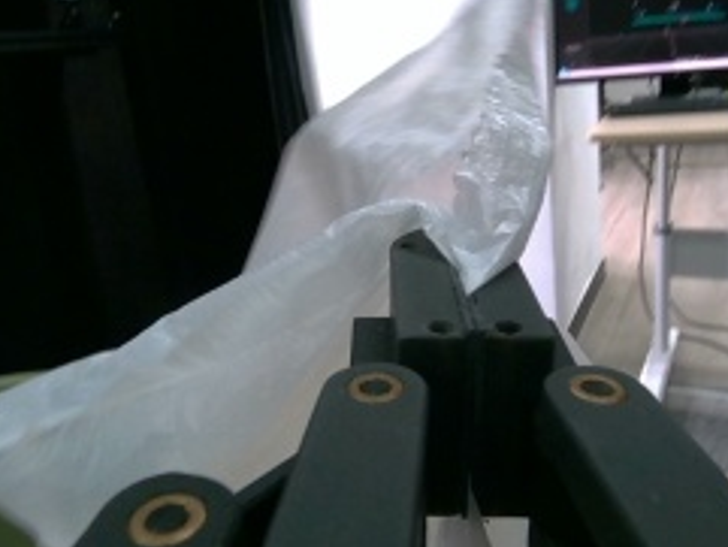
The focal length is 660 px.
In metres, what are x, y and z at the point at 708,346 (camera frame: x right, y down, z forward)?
(1.022, 0.214, 1.912)

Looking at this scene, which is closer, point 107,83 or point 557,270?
point 107,83

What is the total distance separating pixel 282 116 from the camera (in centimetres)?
154.2

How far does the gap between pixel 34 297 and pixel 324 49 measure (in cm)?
98.5

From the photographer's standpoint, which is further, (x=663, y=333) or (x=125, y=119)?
(x=663, y=333)

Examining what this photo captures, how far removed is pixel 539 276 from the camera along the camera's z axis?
72.91 inches

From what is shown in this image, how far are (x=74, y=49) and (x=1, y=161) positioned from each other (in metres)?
0.297

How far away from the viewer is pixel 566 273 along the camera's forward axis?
6.401ft

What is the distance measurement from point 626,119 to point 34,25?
135.6 cm

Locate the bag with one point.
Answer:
(354,291)

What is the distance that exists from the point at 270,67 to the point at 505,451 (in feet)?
4.984

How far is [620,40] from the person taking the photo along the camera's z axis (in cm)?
163.2

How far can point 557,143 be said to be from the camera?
1790 millimetres

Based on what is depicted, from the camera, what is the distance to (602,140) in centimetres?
144.8

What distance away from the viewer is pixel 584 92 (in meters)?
2.024

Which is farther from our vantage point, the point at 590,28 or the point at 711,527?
the point at 590,28

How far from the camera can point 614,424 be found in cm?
6.5

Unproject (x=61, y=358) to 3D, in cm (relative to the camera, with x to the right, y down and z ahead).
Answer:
(-69.4, 19.3, 154.0)
